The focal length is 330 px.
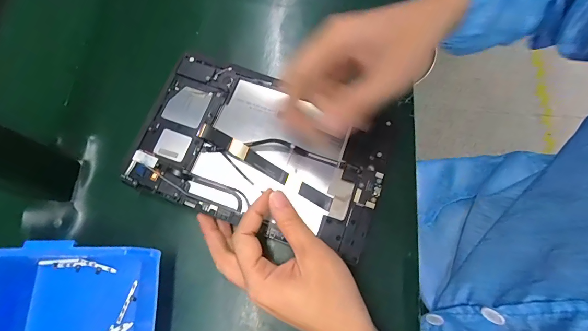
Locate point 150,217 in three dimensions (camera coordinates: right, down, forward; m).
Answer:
(-0.152, 0.055, 0.349)

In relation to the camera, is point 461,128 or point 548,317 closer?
point 548,317

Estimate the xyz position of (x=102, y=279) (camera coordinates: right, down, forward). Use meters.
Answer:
(-0.183, 0.109, 0.317)

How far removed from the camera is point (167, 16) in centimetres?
49.9

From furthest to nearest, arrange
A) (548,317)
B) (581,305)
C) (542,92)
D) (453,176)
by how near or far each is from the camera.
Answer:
(542,92)
(453,176)
(548,317)
(581,305)

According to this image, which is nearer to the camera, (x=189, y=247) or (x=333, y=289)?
(x=333, y=289)

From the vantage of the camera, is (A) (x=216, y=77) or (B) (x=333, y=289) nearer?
(B) (x=333, y=289)

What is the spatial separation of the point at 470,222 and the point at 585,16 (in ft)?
0.754

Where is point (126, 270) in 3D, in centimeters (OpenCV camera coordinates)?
(-16.1, 10.1, 31.9)

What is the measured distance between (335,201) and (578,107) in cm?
116.3

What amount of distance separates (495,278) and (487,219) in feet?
0.298

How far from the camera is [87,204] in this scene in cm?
33.4

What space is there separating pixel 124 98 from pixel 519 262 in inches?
19.35

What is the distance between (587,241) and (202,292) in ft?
1.073

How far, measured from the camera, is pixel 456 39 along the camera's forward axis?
294 mm

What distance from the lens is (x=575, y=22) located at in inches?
11.39

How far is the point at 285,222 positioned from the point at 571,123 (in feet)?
4.092

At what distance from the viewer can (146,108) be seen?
46.4cm

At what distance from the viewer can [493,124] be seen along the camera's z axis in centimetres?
112.6

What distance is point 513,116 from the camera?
1.110 metres

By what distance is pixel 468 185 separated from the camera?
46.6 cm

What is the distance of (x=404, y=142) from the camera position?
1.125 feet

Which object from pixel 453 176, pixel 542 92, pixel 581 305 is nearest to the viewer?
pixel 581 305
